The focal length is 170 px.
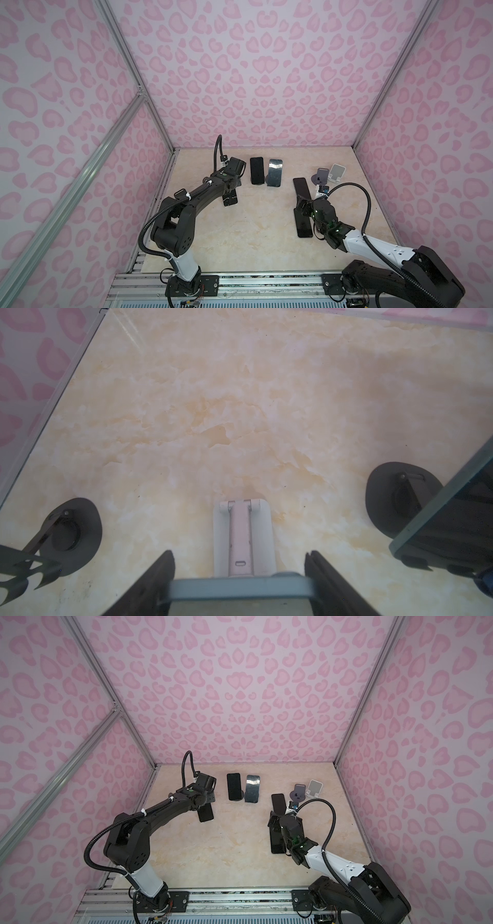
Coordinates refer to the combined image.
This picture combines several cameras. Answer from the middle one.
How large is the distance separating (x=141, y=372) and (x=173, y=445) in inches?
5.23

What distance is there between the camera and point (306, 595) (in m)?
0.07

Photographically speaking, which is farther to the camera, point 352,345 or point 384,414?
point 352,345

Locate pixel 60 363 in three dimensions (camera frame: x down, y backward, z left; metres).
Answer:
(-0.178, -0.320, 0.360)

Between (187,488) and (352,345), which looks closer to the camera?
(187,488)

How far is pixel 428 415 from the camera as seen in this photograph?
0.22m

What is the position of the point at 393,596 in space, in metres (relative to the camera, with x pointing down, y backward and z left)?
(0.126, -0.180, -0.146)

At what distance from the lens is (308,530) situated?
0.20 metres

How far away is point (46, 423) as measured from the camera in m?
0.26

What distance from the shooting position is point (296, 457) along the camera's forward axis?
0.22 metres

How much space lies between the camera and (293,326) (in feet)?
0.89

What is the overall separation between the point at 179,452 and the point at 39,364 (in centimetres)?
32.3

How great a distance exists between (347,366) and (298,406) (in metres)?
0.09

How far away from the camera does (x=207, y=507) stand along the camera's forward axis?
0.21m

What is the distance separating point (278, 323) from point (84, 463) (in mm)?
345

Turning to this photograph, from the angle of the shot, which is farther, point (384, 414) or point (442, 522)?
point (384, 414)

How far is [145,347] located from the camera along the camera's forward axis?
10.90 inches
